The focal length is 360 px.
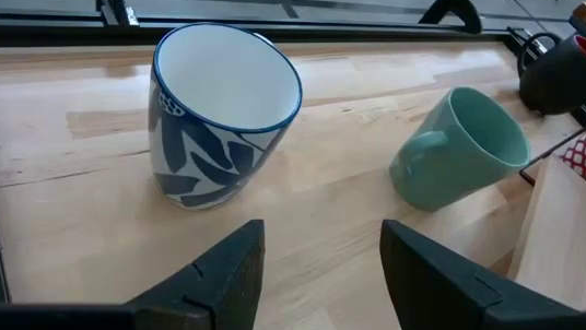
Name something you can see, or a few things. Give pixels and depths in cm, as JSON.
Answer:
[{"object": "white-and-blue mug", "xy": [223, 112], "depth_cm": 25.3}]

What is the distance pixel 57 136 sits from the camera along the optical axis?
24.9cm

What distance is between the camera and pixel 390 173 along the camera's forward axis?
1.187 feet

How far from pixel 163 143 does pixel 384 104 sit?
303 millimetres

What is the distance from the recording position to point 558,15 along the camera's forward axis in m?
4.85

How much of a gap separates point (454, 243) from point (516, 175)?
192mm

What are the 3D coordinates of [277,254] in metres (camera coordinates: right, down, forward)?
(-0.012, 0.067, 0.266)

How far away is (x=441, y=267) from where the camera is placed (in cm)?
7.3

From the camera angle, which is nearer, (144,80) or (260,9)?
(144,80)

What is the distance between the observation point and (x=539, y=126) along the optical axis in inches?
22.75

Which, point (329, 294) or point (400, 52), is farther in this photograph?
point (400, 52)

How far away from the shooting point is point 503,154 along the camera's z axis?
1.068 ft

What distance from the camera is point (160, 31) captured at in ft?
1.07

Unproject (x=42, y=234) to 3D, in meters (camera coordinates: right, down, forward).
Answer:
(-0.152, 0.042, 0.212)

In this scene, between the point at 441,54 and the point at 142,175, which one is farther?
the point at 441,54

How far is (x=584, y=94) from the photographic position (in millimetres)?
546

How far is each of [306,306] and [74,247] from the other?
0.16 metres

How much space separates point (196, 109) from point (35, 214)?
0.12 meters
